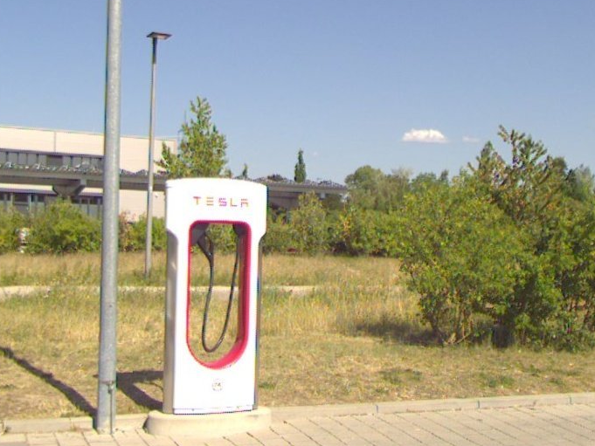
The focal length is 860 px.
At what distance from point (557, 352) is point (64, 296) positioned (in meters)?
6.99

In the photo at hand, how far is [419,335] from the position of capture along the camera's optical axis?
10236 mm

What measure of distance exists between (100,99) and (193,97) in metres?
24.5

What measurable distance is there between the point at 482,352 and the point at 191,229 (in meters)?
4.39

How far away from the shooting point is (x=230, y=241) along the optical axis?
643 centimetres

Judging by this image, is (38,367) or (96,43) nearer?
(96,43)

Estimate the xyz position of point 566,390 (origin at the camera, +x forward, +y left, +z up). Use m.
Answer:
(7.95, -2.47, -1.49)

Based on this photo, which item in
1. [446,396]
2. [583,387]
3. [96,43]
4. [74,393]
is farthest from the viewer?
[583,387]

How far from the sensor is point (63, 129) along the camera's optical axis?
68.6m

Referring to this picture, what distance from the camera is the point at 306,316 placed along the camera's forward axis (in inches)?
434

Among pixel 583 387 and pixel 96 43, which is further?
pixel 583 387

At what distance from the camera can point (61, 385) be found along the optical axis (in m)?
7.01

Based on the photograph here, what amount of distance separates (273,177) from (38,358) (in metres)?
44.6

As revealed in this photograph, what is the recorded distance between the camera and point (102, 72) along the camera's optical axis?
6.14 meters

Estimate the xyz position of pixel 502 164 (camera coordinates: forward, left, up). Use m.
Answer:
(36.56, -8.61, 2.36)

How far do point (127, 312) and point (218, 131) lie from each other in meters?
20.4

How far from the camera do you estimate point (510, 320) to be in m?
9.96

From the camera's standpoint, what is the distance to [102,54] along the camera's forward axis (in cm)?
615

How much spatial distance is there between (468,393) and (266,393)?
5.97ft

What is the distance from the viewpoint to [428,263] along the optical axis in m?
9.96

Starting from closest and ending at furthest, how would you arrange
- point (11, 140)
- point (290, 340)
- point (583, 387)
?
point (583, 387) < point (290, 340) < point (11, 140)

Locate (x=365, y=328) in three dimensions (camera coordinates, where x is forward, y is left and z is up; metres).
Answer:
(10.68, -0.84, -1.27)

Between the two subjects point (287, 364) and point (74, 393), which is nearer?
point (74, 393)
